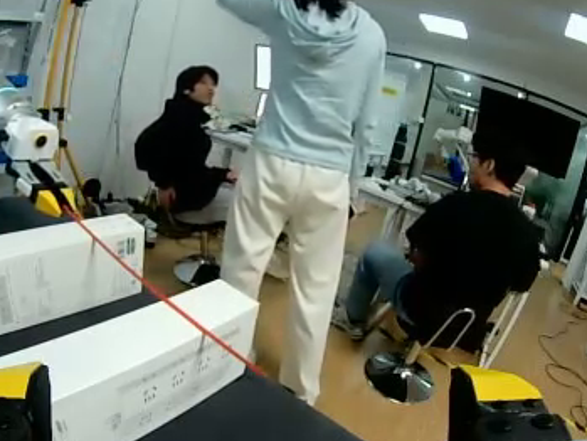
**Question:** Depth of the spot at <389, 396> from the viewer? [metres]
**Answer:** I'd estimate 1.43m.

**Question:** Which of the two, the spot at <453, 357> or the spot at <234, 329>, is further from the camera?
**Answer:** The farther one is the spot at <453, 357>.

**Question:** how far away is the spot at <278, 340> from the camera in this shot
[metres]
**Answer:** Roughly 1.70m.

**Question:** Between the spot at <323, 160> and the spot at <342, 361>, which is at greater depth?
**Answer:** The spot at <342, 361>.

